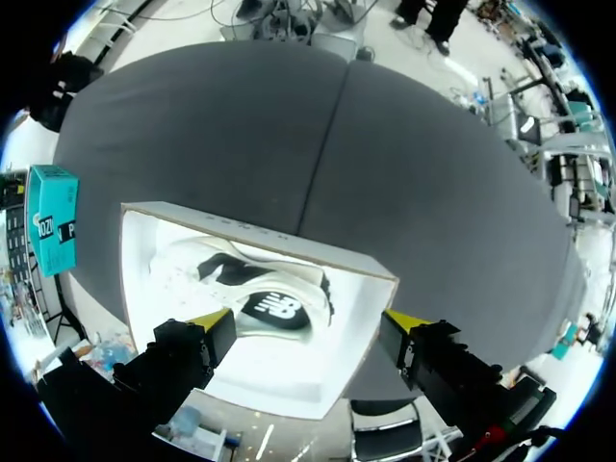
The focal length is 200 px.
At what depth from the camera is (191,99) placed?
0.264 metres

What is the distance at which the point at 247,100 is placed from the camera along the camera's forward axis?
0.269m

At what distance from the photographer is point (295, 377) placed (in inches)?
13.09

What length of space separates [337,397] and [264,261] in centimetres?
24.4

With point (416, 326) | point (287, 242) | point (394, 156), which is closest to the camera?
point (416, 326)

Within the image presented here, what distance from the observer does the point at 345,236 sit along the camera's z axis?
11.86 inches

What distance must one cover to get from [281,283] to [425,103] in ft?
1.272

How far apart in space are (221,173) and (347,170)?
0.635 ft

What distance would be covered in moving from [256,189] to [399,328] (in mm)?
266

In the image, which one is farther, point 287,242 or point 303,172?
point 303,172

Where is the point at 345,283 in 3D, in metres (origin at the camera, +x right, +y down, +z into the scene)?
(0.056, 0.074, 0.308)

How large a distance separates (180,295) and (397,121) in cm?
42.2

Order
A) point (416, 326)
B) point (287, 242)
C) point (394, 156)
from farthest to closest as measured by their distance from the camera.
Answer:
point (394, 156) → point (287, 242) → point (416, 326)

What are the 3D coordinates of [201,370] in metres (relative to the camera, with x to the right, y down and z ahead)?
(-0.046, 0.057, 0.064)

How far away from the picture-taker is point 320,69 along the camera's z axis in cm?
26.1

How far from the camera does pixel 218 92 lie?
0.867 feet

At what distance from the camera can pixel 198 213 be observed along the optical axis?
0.906 feet

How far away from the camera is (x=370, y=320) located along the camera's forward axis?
24.7cm

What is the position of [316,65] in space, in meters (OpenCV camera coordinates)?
(0.012, -0.294, 0.259)

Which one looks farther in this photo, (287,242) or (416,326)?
(287,242)

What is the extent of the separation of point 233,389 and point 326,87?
54.7 centimetres

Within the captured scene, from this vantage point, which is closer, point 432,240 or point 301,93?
point 301,93

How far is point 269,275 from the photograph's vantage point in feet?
0.767
